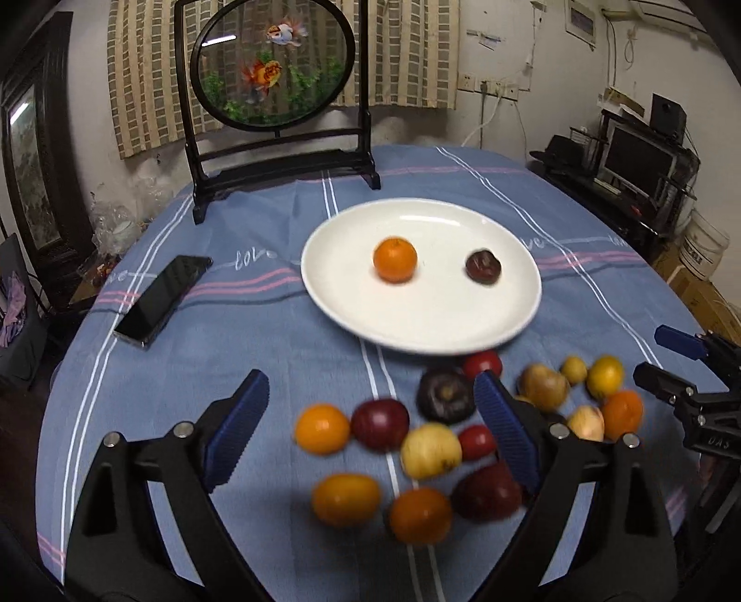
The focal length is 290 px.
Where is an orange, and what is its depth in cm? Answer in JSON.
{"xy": [394, 258], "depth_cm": 27.7}
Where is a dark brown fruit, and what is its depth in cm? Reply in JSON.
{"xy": [482, 266], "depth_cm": 28.9}
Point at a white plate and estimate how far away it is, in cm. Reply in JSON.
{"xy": [438, 312], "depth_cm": 26.9}
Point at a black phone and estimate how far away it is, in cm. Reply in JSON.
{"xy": [158, 302], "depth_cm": 27.3}
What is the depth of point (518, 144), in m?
1.158
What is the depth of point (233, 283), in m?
0.307
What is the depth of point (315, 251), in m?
0.306
